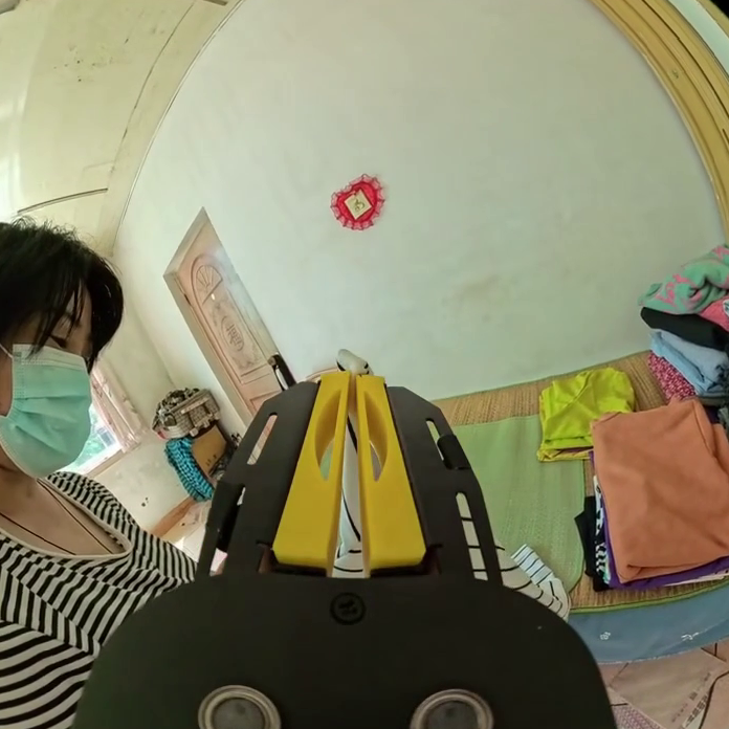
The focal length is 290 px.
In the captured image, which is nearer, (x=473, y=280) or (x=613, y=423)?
(x=613, y=423)

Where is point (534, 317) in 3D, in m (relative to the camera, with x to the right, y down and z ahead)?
(0.743, -0.211, 1.163)

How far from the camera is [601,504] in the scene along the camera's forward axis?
0.53 metres

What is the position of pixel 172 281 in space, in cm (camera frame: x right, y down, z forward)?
(-190.2, -86.1, 250.4)

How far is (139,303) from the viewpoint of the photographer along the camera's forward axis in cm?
294.0

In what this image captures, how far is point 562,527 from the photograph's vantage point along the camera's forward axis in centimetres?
57.9

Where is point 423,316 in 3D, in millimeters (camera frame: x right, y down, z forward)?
(292, -237, 1435)

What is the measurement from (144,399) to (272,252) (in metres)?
2.61

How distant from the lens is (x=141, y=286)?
2.78 metres

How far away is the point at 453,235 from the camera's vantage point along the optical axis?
119.8cm

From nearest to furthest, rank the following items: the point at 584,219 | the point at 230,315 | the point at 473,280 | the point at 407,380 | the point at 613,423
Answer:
the point at 613,423 → the point at 584,219 → the point at 473,280 → the point at 407,380 → the point at 230,315

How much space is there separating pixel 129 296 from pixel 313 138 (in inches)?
127.73

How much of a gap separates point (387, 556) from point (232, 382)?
297.6 centimetres

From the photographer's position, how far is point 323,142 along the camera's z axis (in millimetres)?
1262

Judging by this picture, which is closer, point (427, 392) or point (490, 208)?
point (490, 208)

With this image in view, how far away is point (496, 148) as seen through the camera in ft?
3.09

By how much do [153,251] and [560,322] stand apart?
335.3 cm

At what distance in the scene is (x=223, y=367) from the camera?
2700mm

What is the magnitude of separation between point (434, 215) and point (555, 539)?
1267 millimetres

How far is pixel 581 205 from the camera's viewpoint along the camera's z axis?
0.88m

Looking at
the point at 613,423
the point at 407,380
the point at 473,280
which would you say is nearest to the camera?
the point at 613,423

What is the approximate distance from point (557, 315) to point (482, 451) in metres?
0.67

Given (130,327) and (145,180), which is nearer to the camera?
(145,180)
